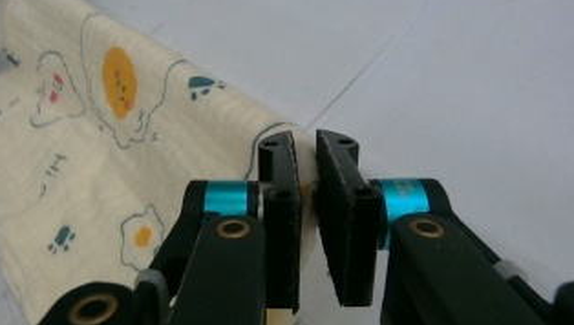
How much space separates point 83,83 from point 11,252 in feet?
0.329

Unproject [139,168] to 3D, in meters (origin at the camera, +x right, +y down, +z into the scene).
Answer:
(-0.075, 0.003, 0.198)

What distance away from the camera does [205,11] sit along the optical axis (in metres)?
0.251

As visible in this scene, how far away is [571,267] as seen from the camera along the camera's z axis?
0.129 meters

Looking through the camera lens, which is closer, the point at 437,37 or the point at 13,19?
the point at 437,37

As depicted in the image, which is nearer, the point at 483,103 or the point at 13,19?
the point at 483,103

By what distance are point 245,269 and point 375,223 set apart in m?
0.029

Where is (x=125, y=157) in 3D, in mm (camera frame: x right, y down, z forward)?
(-86, -2, 206)

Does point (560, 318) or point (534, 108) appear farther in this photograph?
point (534, 108)

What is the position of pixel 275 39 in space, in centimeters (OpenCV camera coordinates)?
(-0.7, -6.9, 21.9)

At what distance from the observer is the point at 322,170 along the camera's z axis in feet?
0.322

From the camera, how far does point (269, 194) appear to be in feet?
0.258

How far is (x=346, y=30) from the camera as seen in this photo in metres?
0.206

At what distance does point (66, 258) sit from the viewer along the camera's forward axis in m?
0.188

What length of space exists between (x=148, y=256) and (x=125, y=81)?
0.088 meters

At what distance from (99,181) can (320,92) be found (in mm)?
126

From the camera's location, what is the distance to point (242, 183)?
8.6cm

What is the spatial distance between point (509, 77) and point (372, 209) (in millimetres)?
124

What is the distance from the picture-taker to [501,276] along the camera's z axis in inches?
2.37

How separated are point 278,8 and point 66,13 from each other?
123 millimetres

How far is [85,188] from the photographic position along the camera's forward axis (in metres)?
0.207

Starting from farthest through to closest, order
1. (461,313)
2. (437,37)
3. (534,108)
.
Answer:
(437,37), (534,108), (461,313)

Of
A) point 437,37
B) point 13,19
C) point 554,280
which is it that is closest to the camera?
point 554,280
